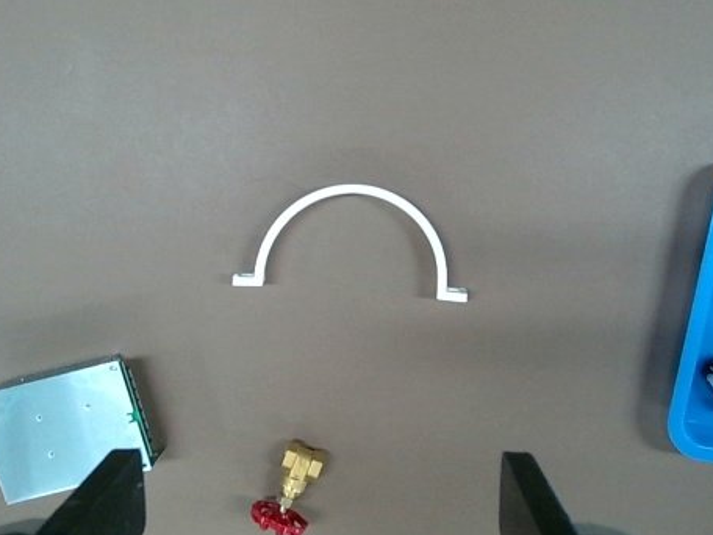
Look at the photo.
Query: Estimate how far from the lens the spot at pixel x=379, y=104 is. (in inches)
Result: 20.1in.
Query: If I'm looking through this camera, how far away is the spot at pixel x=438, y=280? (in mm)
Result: Estimated at 507mm.
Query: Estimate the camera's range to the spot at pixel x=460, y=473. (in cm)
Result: About 55.8cm.
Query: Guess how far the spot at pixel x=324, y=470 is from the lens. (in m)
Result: I'd say 0.556m.
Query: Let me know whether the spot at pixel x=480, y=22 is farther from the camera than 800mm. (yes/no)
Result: No
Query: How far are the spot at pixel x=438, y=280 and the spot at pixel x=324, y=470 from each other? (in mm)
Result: Estimated: 205mm.
